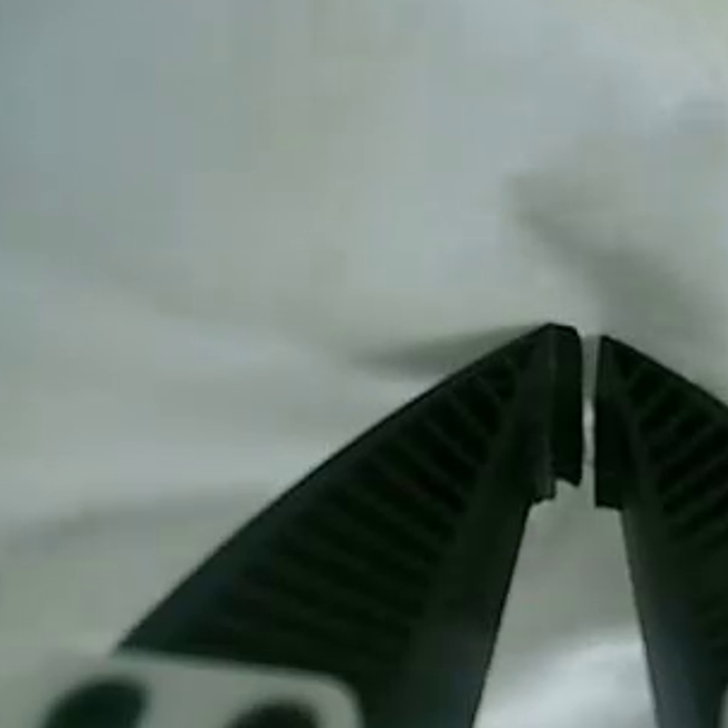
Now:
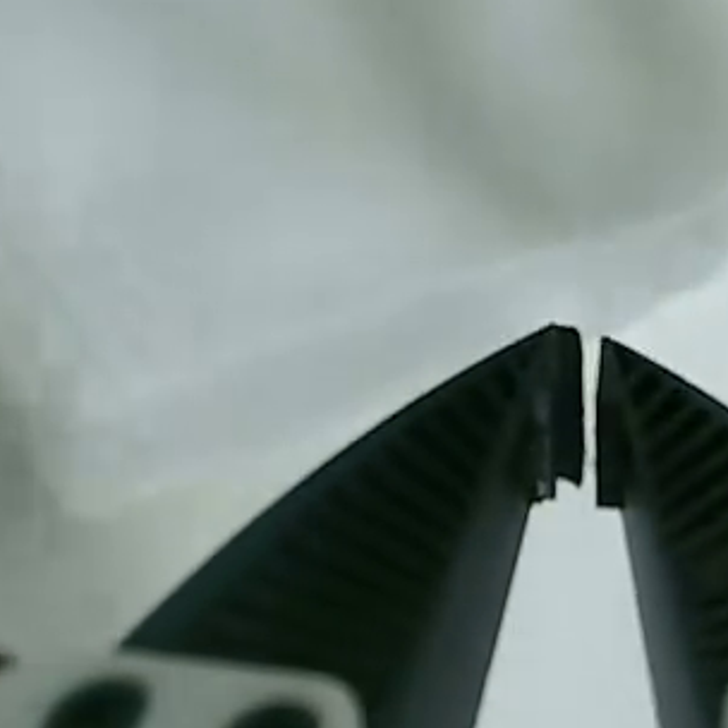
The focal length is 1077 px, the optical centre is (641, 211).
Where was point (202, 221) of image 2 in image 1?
out of view
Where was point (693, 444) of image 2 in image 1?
on the gripper
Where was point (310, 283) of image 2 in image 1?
out of view
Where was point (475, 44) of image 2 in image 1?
out of view
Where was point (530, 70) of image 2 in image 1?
out of view
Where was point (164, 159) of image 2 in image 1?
out of view
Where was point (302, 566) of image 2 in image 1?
on the gripper
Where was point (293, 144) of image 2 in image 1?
out of view
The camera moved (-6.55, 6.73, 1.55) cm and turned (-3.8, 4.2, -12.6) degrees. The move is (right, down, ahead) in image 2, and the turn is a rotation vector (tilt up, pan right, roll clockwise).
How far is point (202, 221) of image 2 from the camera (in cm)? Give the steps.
Same point in image 1: out of view, so can't triangulate
Depth by eye ≈ 13.9 cm
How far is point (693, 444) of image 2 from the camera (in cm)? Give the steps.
Same point in image 1: it moves with the camera, so can't triangulate
Depth by eye ≈ 11.0 cm
